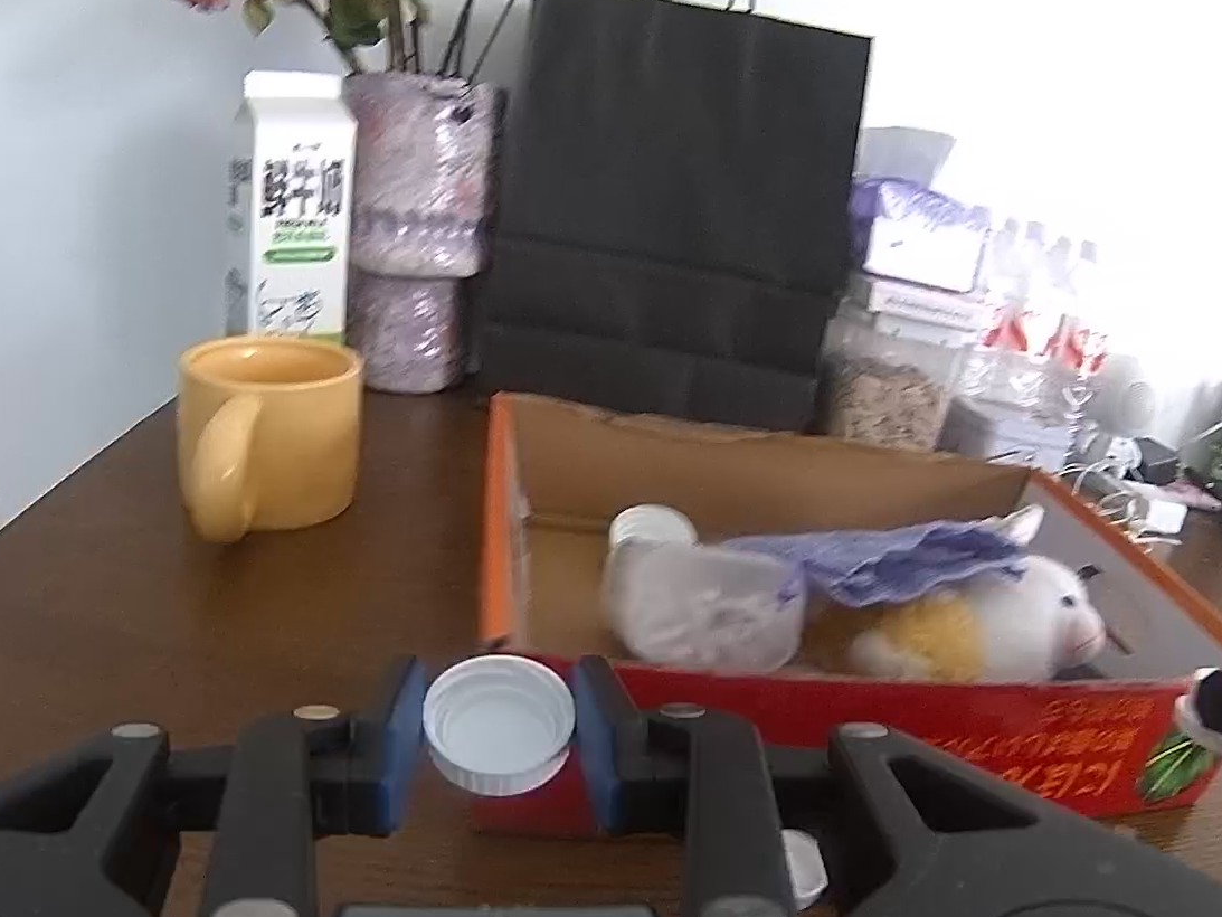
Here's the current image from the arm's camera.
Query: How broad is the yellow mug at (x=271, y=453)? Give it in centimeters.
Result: approximately 9.3 cm
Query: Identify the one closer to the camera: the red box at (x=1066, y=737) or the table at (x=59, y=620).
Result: the red box
